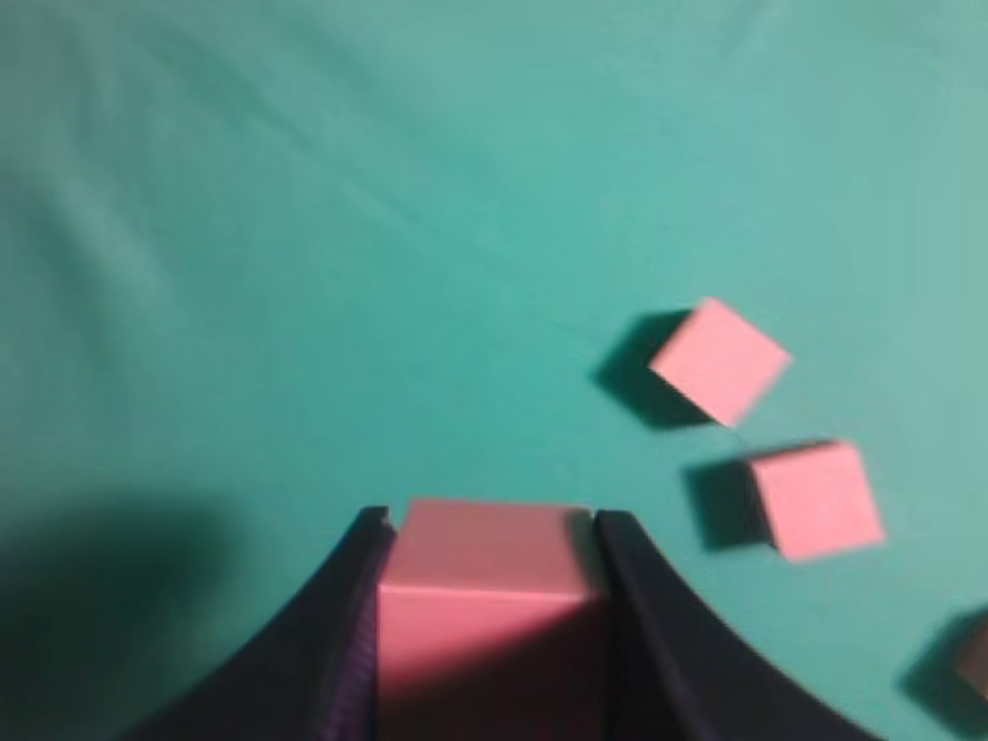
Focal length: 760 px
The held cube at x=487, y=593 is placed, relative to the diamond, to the left in this shot.
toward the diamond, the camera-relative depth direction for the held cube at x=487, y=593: farther
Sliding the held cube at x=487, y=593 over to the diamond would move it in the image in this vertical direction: up.
